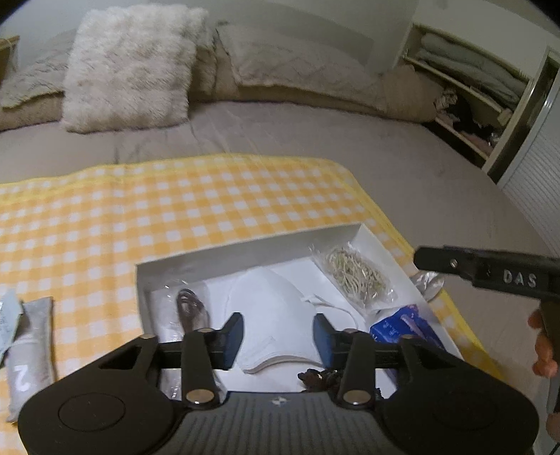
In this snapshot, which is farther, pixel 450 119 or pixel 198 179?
pixel 450 119

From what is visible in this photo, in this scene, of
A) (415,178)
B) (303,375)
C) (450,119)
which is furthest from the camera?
(450,119)

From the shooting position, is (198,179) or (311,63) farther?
(311,63)

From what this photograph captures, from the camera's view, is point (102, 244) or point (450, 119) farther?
point (450, 119)

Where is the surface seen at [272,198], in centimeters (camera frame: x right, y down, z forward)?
(-1.2, -5.0, 45.7)

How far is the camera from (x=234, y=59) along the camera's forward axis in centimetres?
74.1

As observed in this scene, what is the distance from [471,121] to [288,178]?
4.449ft

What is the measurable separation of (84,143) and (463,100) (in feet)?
5.708

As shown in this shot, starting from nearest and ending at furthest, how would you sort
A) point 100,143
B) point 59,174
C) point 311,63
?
point 59,174 < point 100,143 < point 311,63

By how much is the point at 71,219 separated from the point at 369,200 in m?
0.558

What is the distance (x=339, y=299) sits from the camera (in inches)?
13.10

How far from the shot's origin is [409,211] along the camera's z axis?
22.03 inches

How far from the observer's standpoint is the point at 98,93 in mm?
463

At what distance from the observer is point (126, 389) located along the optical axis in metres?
0.050

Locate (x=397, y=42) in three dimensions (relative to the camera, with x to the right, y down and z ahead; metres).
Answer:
(0.690, -1.131, 1.188)

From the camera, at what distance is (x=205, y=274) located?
0.980 feet

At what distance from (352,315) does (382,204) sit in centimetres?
31.1

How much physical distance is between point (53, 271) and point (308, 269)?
0.351 m

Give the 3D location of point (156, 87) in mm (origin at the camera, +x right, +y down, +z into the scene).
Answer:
(-287, -338, 516)

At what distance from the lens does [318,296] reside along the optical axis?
0.321 metres

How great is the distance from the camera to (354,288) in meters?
0.325

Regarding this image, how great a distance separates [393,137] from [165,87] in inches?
31.81

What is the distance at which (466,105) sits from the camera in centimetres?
114.9
